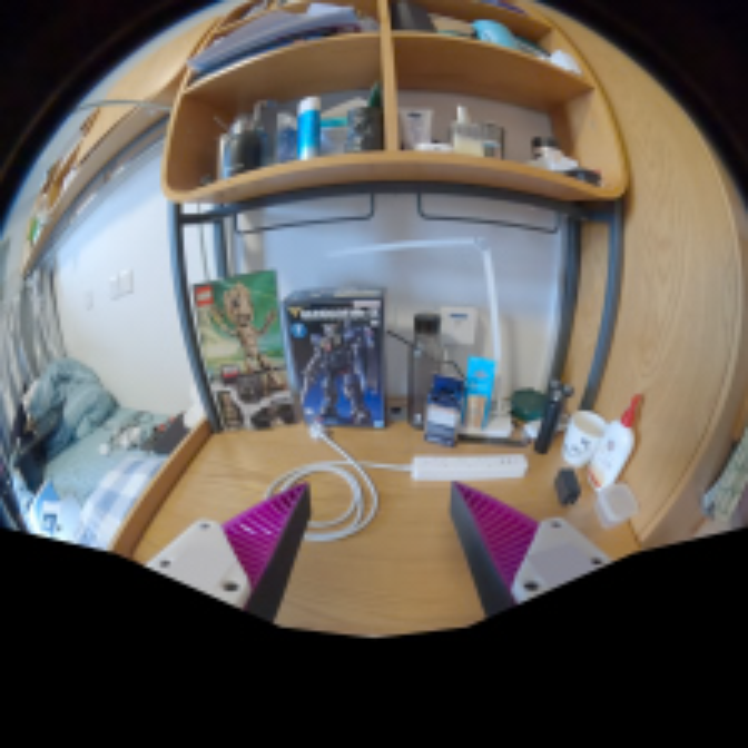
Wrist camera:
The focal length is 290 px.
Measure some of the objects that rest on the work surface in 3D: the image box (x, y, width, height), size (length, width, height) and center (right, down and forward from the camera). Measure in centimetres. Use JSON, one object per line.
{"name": "black power adapter", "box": [554, 468, 27, 36], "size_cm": [6.3, 3.8, 4.1], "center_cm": [35.3, 21.0, 41.8]}
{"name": "white power strip", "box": [411, 454, 117, 27], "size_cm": [22.6, 3.7, 2.7], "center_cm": [18.4, 18.1, 50.5]}

